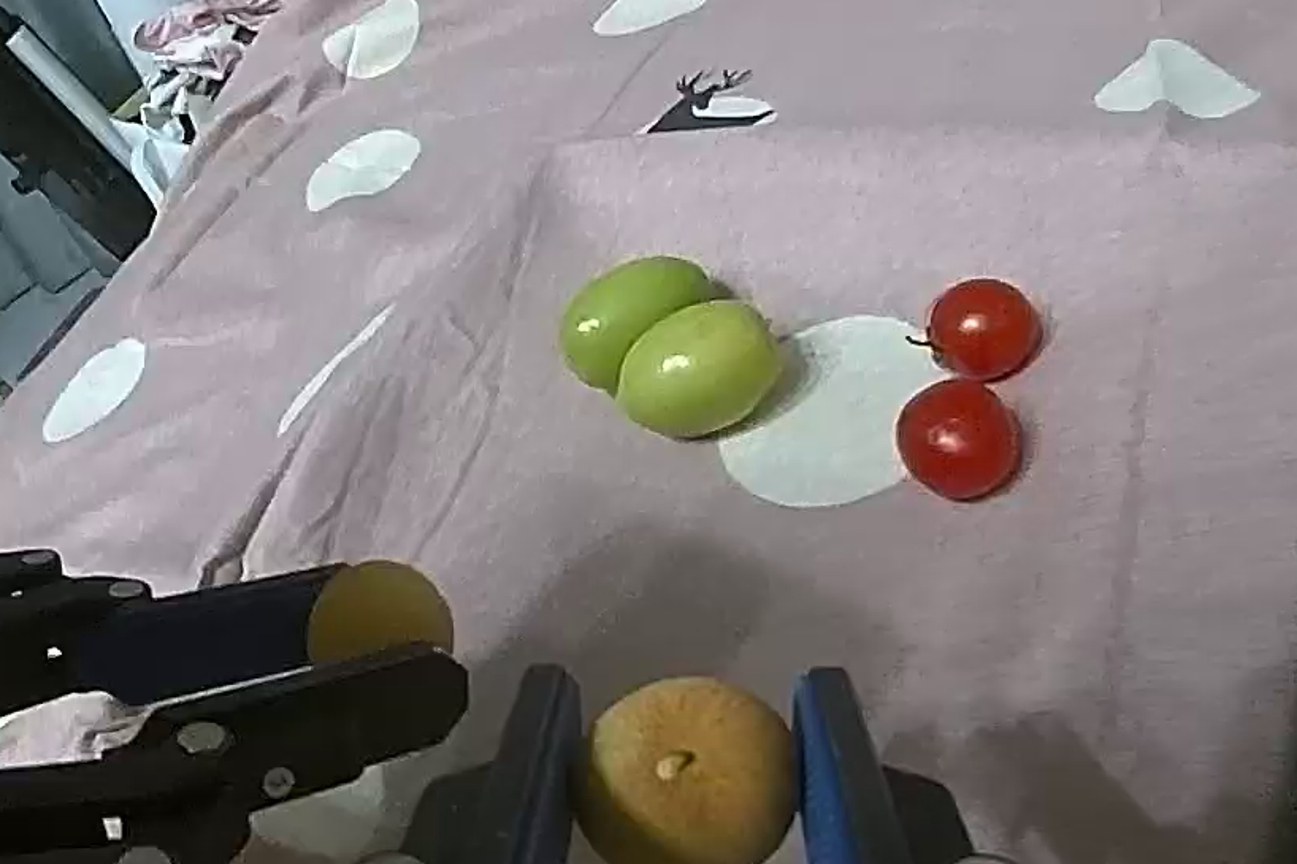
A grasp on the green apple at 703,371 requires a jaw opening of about 2in.
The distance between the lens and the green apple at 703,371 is 10in.
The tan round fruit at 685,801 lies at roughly 4in from the camera.
